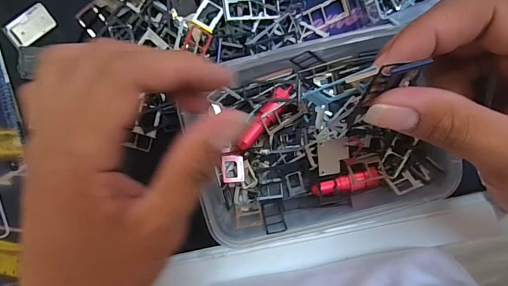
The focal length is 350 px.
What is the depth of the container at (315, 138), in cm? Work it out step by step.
Endpoints: (203, 214), (461, 160)
True size ~ 18.3 cm
Size in pixels = sqrt((461 - 203)**2 + (214 - 160)**2) = 264 px
Depth = focal length * true size / size in pixels = 350 * 18.3 / 264 = 24.3 cm
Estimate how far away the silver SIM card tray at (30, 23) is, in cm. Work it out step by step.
Endpoints: (10, 41), (49, 12)
True size ~ 3.3 cm
Size in pixels = sqrt((49 - 10)**2 + (41 - 12)**2) = 49 px
Depth = focal length * true size / size in pixels = 350 * 3.3 / 49 = 23.6 cm
